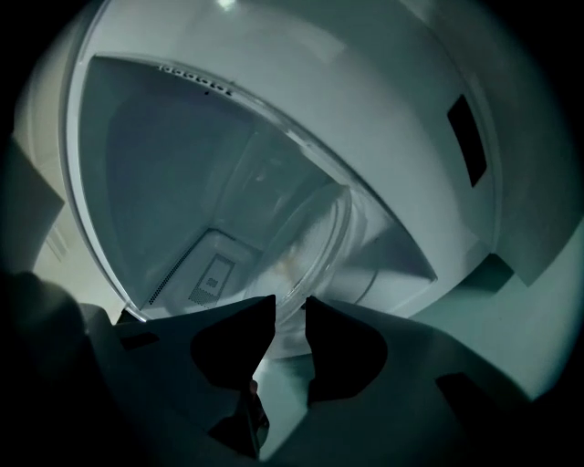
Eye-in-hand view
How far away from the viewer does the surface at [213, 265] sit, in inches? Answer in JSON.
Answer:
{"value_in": 11.7}
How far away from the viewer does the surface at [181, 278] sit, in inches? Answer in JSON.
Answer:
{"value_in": 8.6}
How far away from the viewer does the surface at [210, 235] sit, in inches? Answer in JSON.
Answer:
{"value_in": 12.7}
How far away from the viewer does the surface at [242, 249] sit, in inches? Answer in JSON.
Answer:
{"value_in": 14.3}
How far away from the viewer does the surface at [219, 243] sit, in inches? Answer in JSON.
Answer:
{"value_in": 13.2}
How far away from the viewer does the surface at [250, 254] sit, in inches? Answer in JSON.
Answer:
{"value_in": 14.4}
